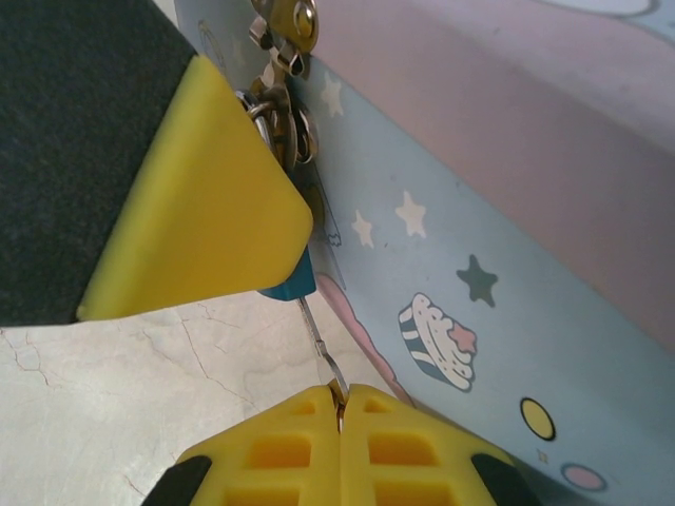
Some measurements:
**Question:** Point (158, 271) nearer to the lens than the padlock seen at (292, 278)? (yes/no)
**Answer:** yes

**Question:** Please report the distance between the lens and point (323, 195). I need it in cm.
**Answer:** 8

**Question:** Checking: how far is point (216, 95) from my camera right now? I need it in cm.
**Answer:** 5

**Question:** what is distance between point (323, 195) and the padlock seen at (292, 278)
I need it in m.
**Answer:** 0.02

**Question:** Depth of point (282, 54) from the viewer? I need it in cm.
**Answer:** 7

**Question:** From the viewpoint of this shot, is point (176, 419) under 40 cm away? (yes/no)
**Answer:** yes

